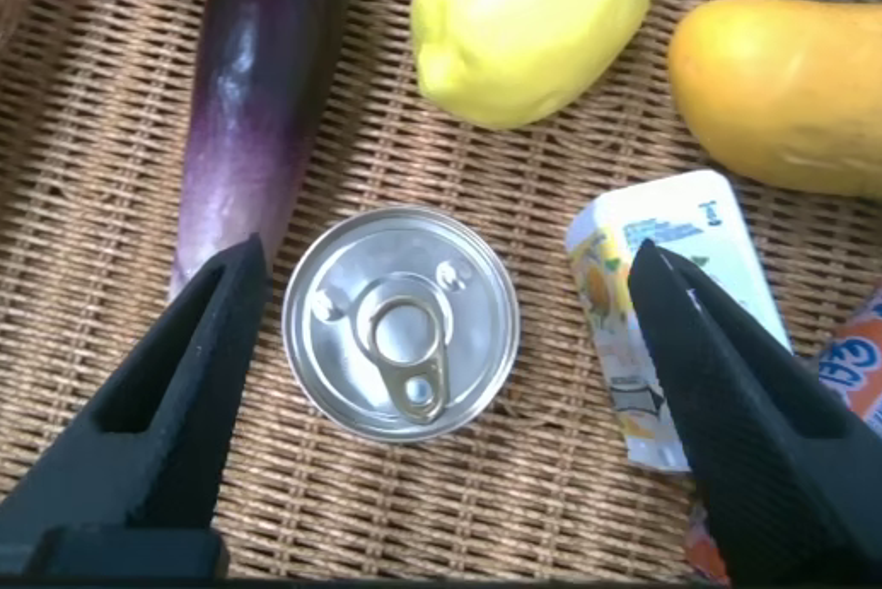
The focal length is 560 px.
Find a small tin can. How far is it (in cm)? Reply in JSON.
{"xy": [401, 325], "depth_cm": 15.1}
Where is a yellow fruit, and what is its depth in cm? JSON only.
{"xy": [828, 94], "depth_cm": 16.0}
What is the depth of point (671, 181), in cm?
15.6
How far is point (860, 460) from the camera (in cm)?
7.5
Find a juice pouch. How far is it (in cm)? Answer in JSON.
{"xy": [731, 251], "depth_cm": 15.2}
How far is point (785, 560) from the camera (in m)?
0.076
